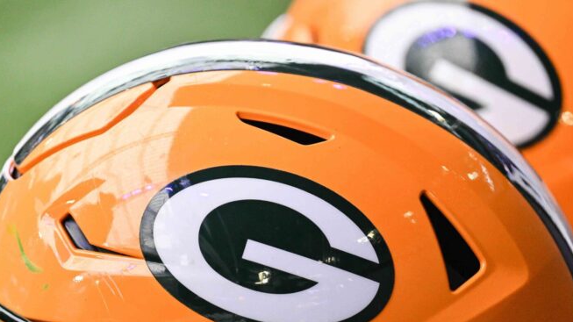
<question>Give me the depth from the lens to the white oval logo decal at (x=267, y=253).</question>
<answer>68.6 cm</answer>
